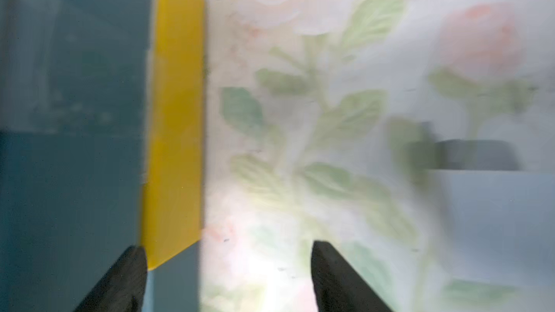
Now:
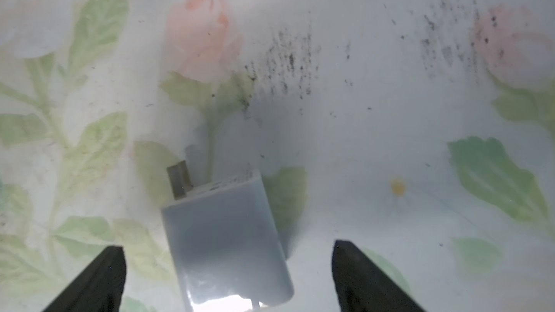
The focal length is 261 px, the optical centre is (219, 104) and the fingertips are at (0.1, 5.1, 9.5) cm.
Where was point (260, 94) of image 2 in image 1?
[539, 104]
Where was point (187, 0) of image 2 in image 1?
[467, 10]
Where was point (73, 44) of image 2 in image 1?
[347, 30]
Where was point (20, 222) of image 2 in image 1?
[273, 154]
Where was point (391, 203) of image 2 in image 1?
out of view
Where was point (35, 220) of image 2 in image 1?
[286, 156]
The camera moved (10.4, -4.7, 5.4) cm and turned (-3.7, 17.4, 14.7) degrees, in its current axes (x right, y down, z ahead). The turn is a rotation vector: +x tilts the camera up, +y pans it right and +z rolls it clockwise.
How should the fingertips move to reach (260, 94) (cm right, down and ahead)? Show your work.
Same point in image 1: (539, 104)
Lens distortion: small
Without the rotation = (539, 104) rotated by (3.7, -17.4, -14.7) degrees = (384, 36)
Shift in x = 384 - 260 = 124 px
Pixels from centre = 384 - 219 = 165 px
Depth = (focal length * move right - pixels from centre * move ahead) / shift = (261 * 10.4 - 165 * 5.4) / 124 = (2714.4 - 891) / 124 = 1823.4 / 124 = 14.7 cm
Right of the camera = (x - centre x) * depth / focal length = (260 - 219) * 14.7 / 261 = 2.3 cm
Down from the camera = (y - centre y) * depth / focal length = (94 - 104) * 14.7 / 261 = -0.6 cm
From the fingertips = (right, down, depth) - fingertips = (2.3, -0.6, 14.7) - (0.1, 5.1, 9.5) = (2.2, -5.7, 5.2) cm
Between the fingers? no
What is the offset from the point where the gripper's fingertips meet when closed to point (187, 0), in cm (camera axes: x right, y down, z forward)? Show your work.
Same point in image 1: (467, 10)
Lens distortion: small
Without the rotation = (467, 10) rotated by (3.7, -17.4, -14.7) degrees = (326, -32)
Shift in x = 326 - 187 = 139 px
Pixels from centre = 326 - 219 = 107 px
Depth = (focal length * move right - pixels from centre * move ahead) / shift = (261 * 10.4 - 107 * 5.4) / 139 = (2714.4 - 577.8) / 139 = 2136.6 / 139 = 15.4 cm
Right of the camera: about -1.9 cm
Down from the camera: about -5.7 cm
From the fingertips = (right, down, depth) - fingertips = (-1.9, -5.7, 15.4) - (0.1, 5.1, 9.5) = (-2.0, -10.8, 5.9) cm
Between the fingers? no
